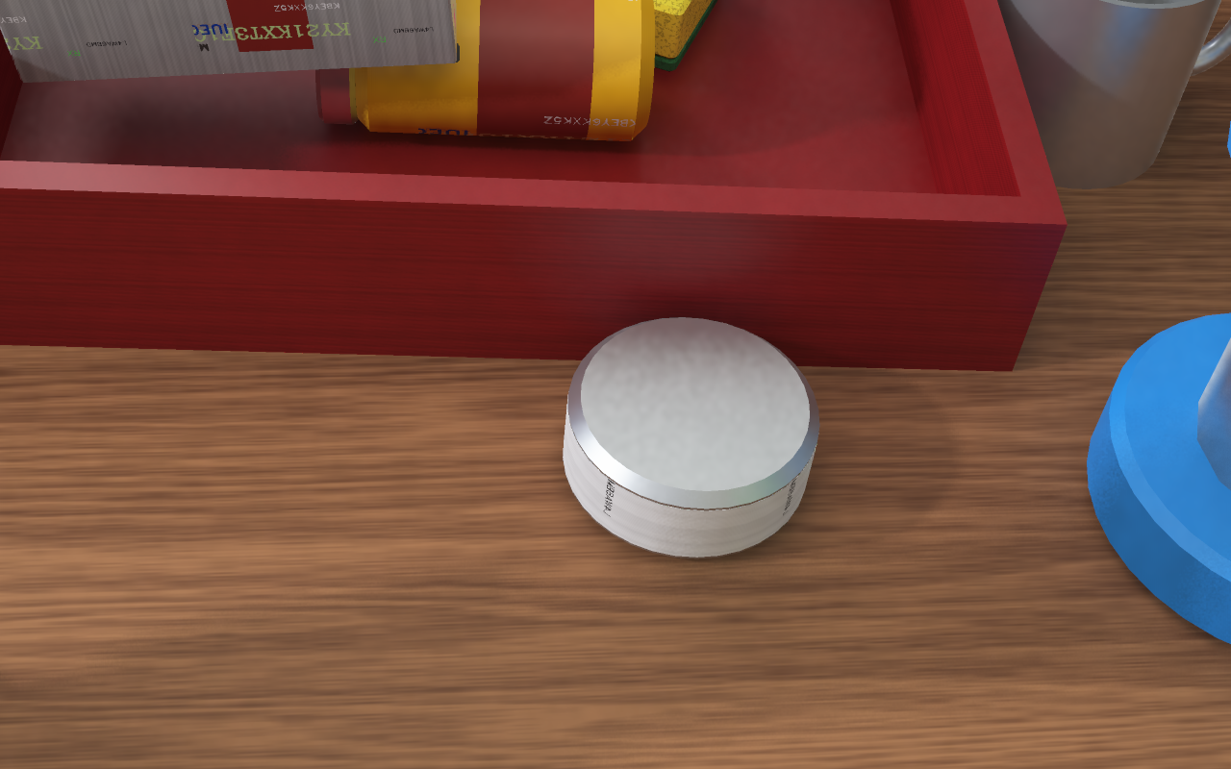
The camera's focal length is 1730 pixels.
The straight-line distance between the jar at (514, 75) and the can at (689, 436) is one hundred seventy-eight millimetres.
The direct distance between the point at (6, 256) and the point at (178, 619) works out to one hundred forty-one millimetres.
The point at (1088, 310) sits six hundred seventy-two millimetres from the camera.
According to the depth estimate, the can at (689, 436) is five hundred sixty-six millimetres from the camera.
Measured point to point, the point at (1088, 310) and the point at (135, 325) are three hundred fifty-nine millimetres apart.
